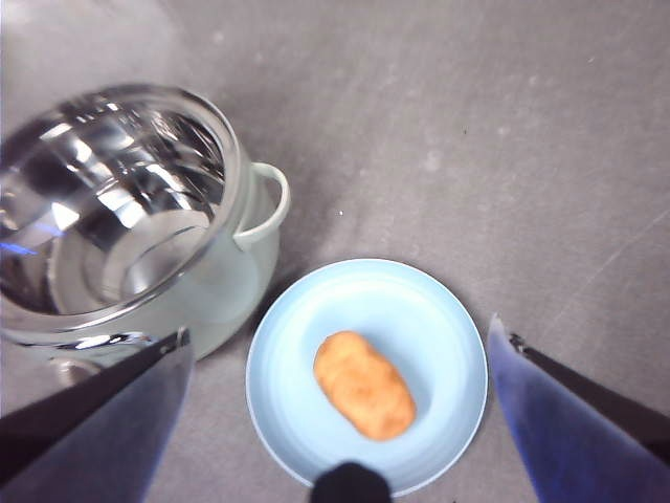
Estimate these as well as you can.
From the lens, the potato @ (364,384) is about 35.4 cm away.
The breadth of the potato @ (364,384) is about 5.3 cm.
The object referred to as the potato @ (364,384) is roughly 9.1 cm long.
